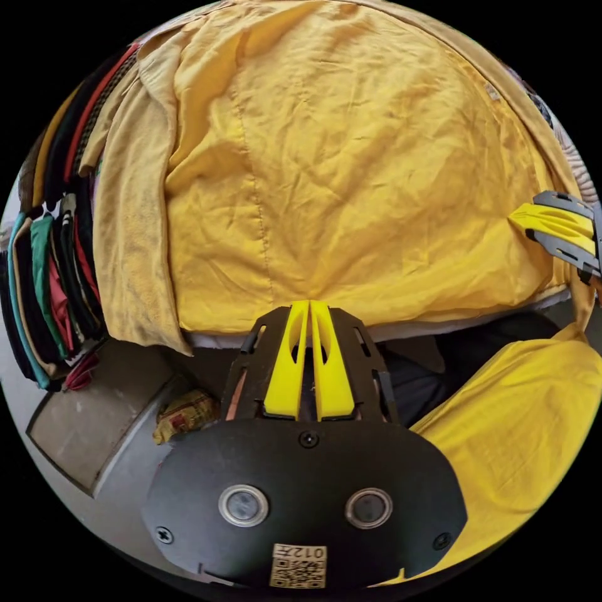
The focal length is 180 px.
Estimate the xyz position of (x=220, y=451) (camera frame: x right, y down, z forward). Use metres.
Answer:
(-0.026, 0.046, 0.041)

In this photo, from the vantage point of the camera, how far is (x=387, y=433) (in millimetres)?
46

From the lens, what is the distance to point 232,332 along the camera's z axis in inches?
7.10

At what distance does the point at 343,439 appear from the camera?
0.05 metres

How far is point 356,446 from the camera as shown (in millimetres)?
44

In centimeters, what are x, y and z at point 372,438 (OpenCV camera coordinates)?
(2.3, 4.3, 4.5)

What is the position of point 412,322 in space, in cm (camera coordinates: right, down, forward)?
(11.3, 1.7, 16.1)

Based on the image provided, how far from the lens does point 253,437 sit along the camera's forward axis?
0.05m

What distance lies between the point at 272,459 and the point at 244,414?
2.2 cm

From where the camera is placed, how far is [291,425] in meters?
0.05

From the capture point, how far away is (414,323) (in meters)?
0.16

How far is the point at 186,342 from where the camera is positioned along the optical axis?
0.21m

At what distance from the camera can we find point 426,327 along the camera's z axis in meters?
0.16

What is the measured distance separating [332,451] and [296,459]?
11 mm

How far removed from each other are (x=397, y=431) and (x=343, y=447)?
20 millimetres
